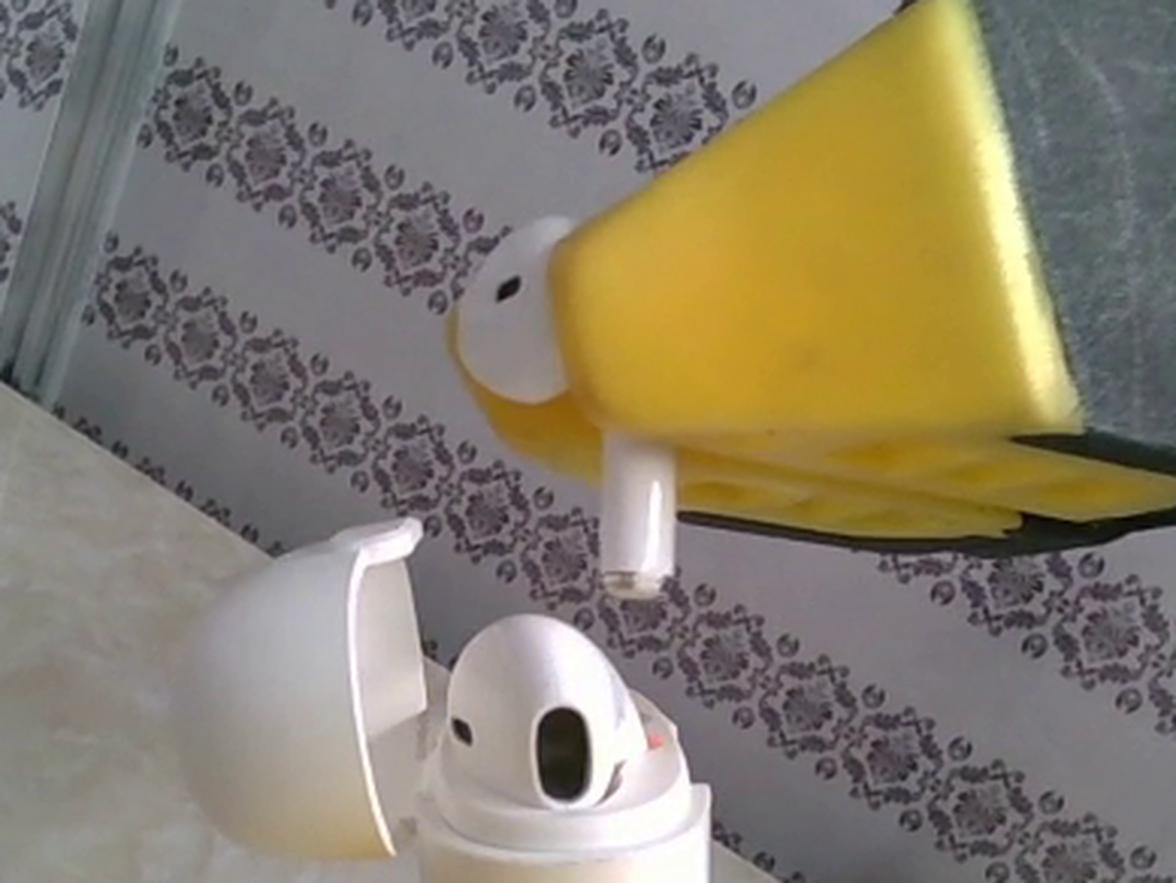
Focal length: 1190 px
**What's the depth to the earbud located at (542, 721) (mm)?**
78 millimetres

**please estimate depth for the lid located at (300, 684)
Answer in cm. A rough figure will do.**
8 centimetres

